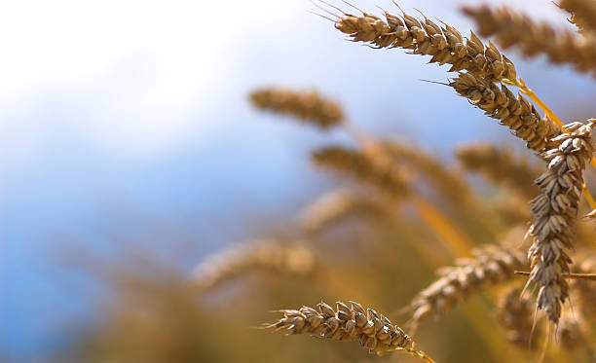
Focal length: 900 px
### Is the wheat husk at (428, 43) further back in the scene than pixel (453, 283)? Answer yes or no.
No

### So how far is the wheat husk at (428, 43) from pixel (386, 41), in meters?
About 0.019 m apart.

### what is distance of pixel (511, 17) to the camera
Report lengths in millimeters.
It's about 545 mm away.

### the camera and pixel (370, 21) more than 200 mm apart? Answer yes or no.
Yes

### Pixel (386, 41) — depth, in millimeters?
About 394 mm.

